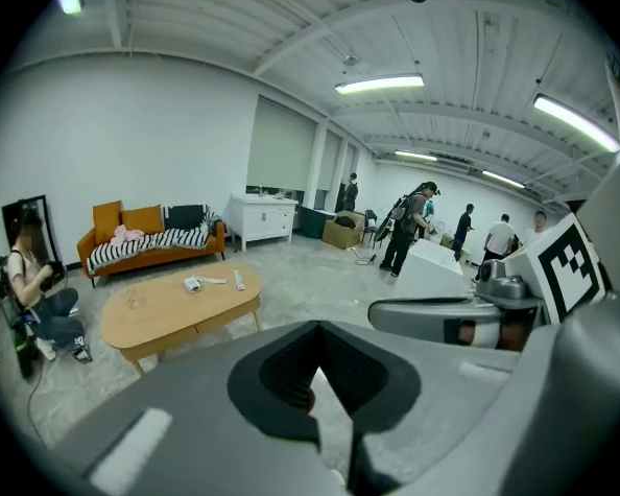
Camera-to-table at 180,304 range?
~0.69m.
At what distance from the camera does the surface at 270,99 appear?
~2.11m.
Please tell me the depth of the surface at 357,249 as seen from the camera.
~3.19m.
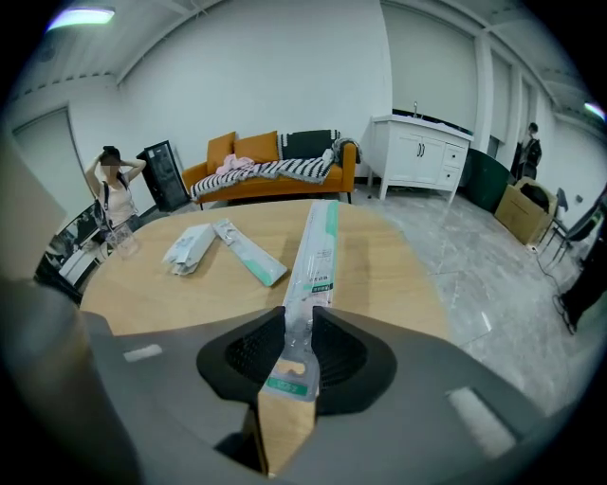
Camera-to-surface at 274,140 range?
~1.37m.
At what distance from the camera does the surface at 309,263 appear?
~0.14m.
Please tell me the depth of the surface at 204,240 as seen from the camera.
~0.27m.
